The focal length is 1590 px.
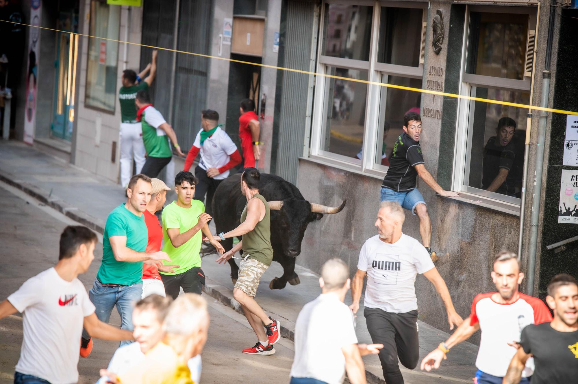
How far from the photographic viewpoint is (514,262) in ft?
34.8

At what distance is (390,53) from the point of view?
2072 centimetres

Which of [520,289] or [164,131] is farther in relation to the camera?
[164,131]

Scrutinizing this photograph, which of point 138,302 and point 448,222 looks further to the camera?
point 448,222

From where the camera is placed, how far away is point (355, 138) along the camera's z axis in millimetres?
22203

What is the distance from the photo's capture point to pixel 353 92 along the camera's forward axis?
22437 millimetres

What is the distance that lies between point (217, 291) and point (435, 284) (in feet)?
26.0

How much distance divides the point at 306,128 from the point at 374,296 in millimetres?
10611

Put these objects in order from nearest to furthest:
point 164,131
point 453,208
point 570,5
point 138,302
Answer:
point 138,302, point 570,5, point 453,208, point 164,131

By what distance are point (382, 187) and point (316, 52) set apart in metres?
5.02

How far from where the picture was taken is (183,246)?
15.3 meters

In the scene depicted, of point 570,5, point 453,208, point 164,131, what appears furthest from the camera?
point 164,131

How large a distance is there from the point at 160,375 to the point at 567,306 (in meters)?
3.06

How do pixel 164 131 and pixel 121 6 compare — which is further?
pixel 121 6

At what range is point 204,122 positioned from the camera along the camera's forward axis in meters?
24.1

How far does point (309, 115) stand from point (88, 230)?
45.7 ft

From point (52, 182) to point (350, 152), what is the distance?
13931 mm

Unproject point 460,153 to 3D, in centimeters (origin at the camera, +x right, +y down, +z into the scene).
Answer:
(196, -44, 1811)

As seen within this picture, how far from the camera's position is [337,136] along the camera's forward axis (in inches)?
905

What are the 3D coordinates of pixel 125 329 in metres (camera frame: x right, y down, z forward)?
(-1.35, 1.14, 13.09)

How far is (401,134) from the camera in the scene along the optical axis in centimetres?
1939

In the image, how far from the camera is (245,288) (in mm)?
15719

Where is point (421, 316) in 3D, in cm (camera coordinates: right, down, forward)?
(156, 147, 1867)
